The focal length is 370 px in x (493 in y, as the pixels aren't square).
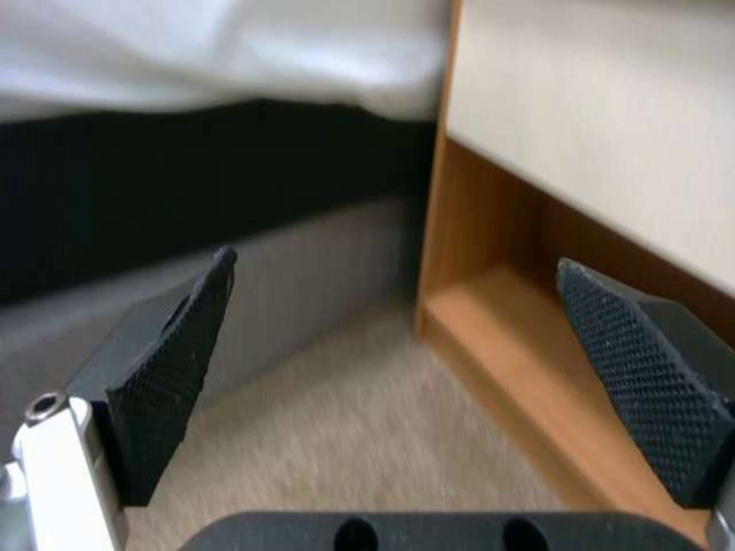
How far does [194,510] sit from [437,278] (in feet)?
1.21

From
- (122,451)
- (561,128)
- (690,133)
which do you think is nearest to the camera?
(122,451)

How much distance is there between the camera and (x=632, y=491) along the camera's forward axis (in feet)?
1.19

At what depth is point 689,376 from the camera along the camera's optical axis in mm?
72

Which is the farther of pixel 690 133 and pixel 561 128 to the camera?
pixel 561 128

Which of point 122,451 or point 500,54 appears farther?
point 500,54

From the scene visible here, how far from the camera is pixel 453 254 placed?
538 mm

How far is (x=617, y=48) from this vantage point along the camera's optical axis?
0.26m

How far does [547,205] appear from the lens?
62.8 cm

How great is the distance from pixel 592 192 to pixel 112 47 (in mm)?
373

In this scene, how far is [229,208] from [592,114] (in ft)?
1.13

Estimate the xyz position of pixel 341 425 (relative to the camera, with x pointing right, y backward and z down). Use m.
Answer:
(-0.036, -0.475, 0.142)

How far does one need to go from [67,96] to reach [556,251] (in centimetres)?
65.9

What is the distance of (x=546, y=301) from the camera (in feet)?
1.82

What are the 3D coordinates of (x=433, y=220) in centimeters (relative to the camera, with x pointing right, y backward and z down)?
(8.2, -48.4, -5.5)

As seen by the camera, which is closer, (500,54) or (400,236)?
(500,54)

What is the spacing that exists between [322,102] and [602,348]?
0.35 meters

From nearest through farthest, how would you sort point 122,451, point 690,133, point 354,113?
point 122,451
point 690,133
point 354,113

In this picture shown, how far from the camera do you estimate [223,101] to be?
344mm

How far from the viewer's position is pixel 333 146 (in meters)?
0.44

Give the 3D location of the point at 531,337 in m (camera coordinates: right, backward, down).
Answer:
(0.218, -0.504, 0.060)

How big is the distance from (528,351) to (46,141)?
1.723ft

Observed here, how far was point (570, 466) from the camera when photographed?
1.277 feet
